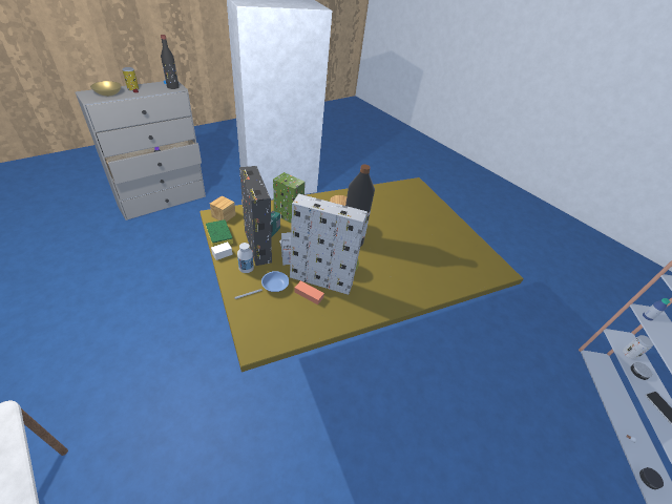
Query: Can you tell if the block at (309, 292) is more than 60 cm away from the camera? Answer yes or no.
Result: Yes
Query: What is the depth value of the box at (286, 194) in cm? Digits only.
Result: 131
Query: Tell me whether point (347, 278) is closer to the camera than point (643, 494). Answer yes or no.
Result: Yes
